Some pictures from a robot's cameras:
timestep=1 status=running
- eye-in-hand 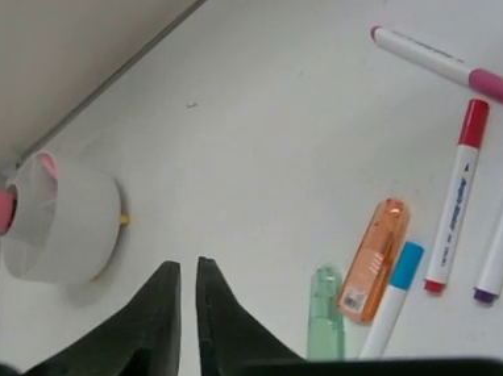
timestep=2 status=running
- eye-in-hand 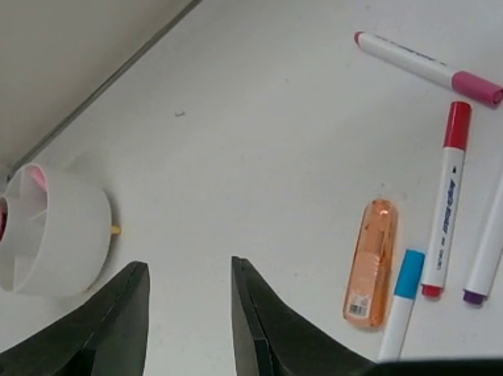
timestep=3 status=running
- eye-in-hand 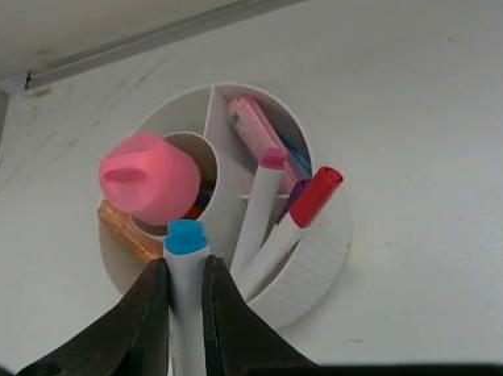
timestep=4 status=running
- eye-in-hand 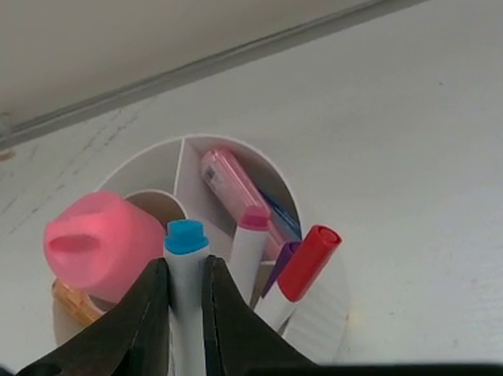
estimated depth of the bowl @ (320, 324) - 24.3 centimetres
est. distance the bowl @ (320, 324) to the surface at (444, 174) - 12.7 centimetres
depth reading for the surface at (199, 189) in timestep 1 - 51.5 centimetres
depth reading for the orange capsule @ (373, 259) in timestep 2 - 34.6 centimetres
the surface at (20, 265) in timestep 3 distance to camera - 48.5 centimetres
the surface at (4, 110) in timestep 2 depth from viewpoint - 75.6 centimetres
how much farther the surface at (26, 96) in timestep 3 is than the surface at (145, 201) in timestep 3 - 32.3 centimetres
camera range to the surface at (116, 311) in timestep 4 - 10.0 centimetres
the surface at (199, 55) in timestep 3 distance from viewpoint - 46.8 centimetres
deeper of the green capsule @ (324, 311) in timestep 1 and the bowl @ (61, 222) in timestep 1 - the bowl
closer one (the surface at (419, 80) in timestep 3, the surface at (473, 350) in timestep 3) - the surface at (473, 350) in timestep 3
